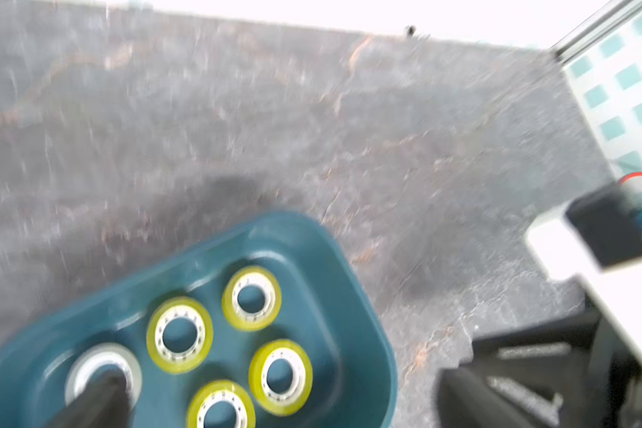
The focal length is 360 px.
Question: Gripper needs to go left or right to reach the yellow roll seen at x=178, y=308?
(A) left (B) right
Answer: (A)

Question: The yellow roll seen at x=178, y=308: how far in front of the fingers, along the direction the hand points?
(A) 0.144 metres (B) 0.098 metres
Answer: (A)

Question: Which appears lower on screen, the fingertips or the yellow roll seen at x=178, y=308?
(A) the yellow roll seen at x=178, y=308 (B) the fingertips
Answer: (B)

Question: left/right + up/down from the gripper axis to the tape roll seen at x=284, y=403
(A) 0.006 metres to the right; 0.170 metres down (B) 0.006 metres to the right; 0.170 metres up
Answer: (A)

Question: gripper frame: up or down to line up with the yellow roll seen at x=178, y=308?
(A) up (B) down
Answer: (B)

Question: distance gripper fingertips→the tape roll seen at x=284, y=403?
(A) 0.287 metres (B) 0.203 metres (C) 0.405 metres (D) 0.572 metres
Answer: (B)

